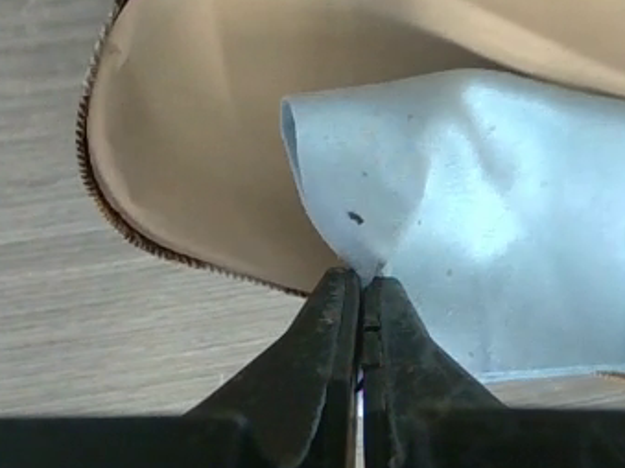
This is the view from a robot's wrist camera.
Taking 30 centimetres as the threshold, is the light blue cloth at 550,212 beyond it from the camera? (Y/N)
N

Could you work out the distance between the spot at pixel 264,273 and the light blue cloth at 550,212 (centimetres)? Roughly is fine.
6 centimetres

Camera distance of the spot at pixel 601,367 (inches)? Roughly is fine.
6 inches

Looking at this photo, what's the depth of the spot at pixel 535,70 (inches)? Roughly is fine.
5 inches

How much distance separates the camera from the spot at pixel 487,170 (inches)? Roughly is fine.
6 inches

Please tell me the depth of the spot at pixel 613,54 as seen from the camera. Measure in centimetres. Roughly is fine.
12 centimetres

